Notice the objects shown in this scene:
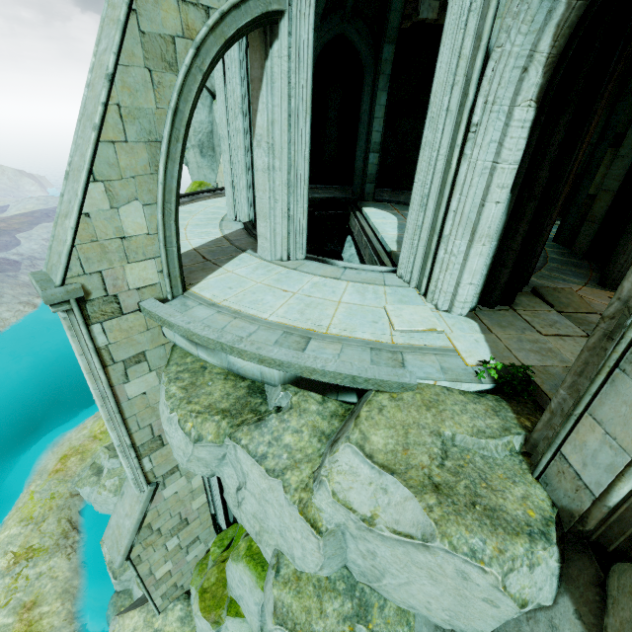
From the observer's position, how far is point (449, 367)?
429 centimetres

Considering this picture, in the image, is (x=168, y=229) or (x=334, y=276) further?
(x=334, y=276)

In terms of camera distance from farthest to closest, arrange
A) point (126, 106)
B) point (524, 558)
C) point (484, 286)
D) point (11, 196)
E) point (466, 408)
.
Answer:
point (11, 196) → point (484, 286) → point (126, 106) → point (466, 408) → point (524, 558)

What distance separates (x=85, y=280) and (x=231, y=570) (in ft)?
20.7

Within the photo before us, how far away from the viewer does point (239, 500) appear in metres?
4.52

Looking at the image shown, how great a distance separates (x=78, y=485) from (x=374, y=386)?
2053 cm

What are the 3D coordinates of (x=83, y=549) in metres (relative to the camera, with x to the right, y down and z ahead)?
(-11.17, 11.21, 15.17)

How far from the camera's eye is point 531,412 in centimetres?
370

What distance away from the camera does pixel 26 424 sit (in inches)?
992

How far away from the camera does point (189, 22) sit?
4254mm

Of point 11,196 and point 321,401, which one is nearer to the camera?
point 321,401

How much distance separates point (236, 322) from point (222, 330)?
408mm

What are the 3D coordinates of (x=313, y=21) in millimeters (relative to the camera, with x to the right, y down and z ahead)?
(-42, -4985, 5344)

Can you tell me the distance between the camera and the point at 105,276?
471 centimetres

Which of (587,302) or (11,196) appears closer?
(587,302)

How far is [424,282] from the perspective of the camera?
5.98 m

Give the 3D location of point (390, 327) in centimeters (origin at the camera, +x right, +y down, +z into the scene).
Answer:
(120, 18, 509)

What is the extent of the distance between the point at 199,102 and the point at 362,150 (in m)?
7.55

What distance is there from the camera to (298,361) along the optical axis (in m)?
4.08

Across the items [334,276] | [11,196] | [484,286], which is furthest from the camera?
[11,196]

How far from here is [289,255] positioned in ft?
24.1

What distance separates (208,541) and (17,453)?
844 inches

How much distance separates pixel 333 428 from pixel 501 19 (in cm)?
568
